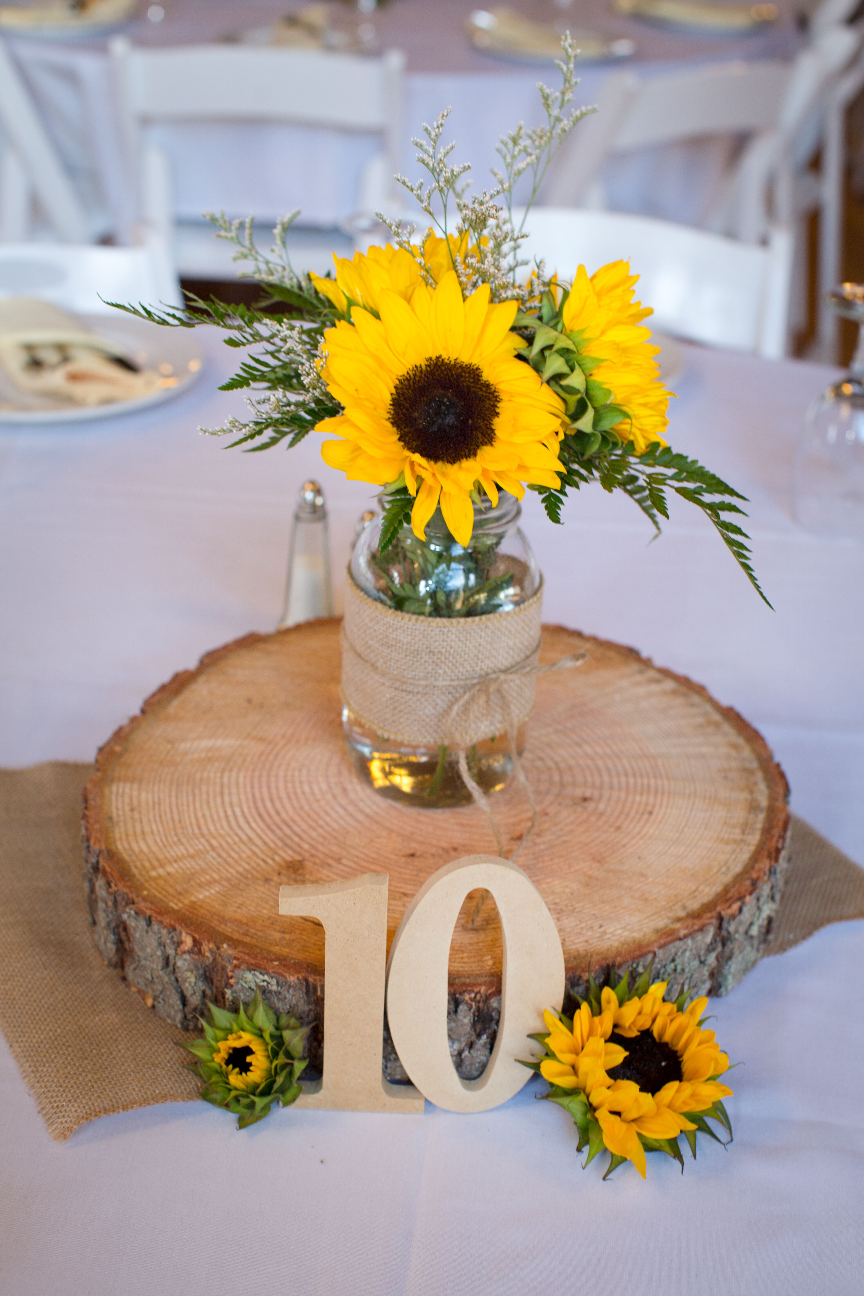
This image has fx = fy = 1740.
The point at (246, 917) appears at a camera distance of 80.1 centimeters.
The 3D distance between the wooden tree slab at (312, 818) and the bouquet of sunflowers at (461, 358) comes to 26.0 centimeters.
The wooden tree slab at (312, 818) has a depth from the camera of 86.4 centimeters.
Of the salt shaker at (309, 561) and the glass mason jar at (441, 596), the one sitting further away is the salt shaker.
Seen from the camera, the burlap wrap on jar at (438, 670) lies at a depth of 82.3 centimeters.
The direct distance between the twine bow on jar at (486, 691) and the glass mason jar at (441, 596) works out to 5.1 centimeters.
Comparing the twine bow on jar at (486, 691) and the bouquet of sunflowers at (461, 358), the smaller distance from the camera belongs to the bouquet of sunflowers.
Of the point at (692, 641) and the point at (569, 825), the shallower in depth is the point at (569, 825).
